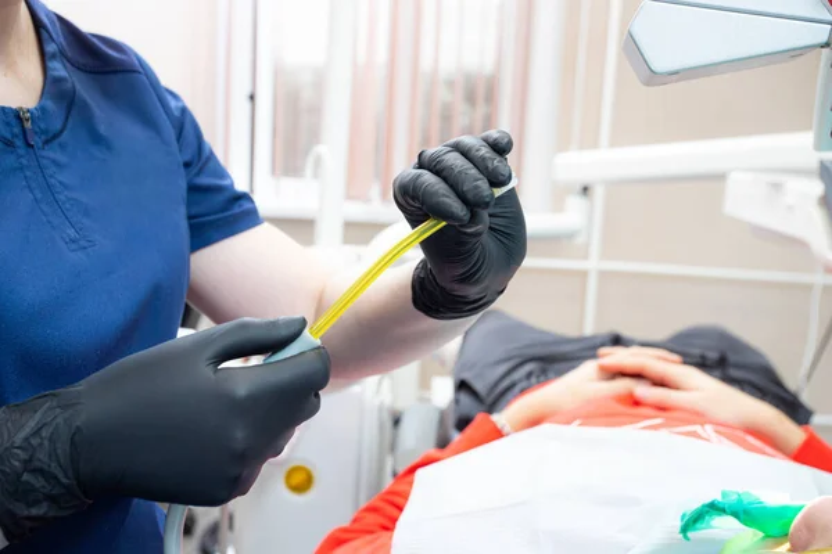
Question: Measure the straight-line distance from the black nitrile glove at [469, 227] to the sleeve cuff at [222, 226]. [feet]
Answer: 1.1 feet

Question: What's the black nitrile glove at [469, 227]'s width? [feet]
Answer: 0.4 feet

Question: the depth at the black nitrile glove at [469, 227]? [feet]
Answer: 4.0 feet

